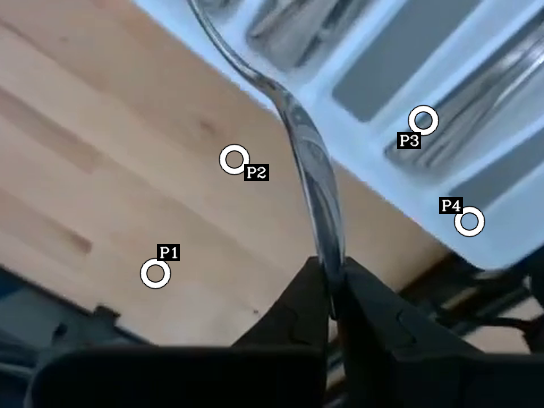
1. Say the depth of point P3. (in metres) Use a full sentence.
Seen from the camera, point P3 lies at a depth of 0.236 m.
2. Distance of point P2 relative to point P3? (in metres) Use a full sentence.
The actual distance between point P3 and point P2 is close to 0.140 m.
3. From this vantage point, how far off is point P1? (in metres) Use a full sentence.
The camera is separated from point P1 by 0.361 m.
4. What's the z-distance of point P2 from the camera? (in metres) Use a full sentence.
Point P2 has a depth from the camera of 0.286 m.
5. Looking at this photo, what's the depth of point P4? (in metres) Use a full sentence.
Point P4 has a depth from the camera of 0.276 m.
